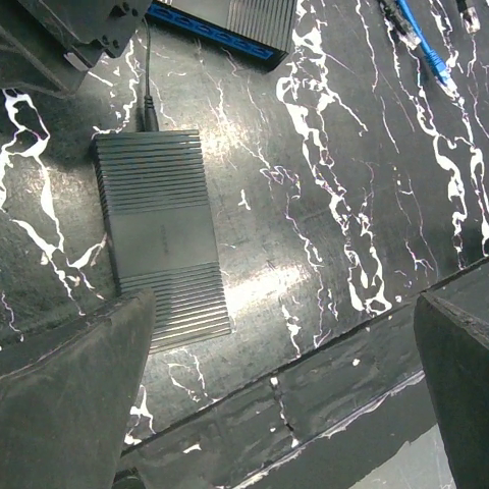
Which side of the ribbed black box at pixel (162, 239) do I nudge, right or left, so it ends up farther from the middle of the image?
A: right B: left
A
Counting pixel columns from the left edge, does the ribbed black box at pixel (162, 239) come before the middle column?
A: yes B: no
A
